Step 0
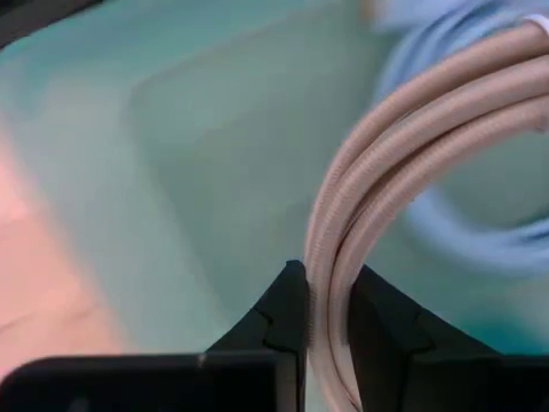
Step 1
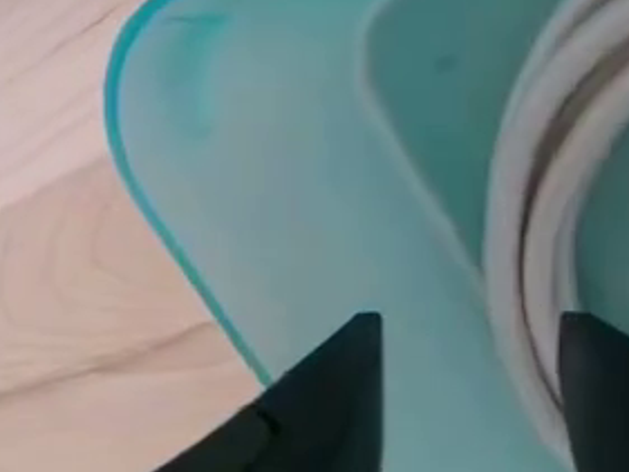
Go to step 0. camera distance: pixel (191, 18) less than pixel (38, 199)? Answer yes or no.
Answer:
Yes
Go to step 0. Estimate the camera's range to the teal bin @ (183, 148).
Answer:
The depth of the teal bin @ (183, 148) is 176 millimeters.
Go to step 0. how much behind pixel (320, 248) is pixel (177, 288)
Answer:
The depth gap between pixel (320, 248) and the farther pixel (177, 288) is 109 millimeters.
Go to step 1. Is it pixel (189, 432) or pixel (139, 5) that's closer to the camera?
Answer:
Checking pixel (189, 432) against pixel (139, 5), the one with less depth is pixel (139, 5).
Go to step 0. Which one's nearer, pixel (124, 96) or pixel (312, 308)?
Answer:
When pixel (124, 96) and pixel (312, 308) are compared by distance to the camera, the closer is pixel (312, 308).
